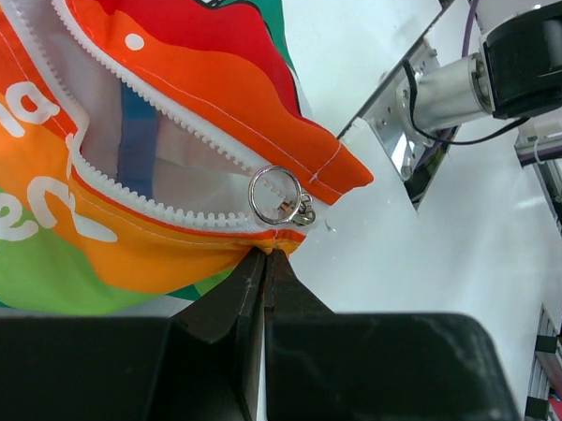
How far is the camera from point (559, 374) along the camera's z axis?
625 mm

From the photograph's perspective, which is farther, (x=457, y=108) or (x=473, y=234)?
(x=473, y=234)

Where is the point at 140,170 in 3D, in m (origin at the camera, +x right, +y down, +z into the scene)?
(-0.076, -0.022, 0.198)

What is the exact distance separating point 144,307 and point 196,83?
12.3 cm

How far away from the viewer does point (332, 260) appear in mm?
312

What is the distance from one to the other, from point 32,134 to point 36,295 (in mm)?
75

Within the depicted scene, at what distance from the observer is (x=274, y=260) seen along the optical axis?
0.407ft

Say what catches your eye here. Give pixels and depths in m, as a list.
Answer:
- white zipper teeth [148,206]: 0.132 m

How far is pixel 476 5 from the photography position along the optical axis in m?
0.641

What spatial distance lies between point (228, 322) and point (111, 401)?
0.149ft

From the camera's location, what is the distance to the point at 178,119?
14.4cm

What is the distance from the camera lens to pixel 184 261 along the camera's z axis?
0.140 meters

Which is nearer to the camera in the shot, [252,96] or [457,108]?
[252,96]

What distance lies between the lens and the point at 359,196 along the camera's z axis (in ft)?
1.140

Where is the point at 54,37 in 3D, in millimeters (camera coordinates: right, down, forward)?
(-110, -84, 178)

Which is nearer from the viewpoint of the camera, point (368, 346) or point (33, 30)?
point (368, 346)

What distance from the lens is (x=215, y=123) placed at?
144mm
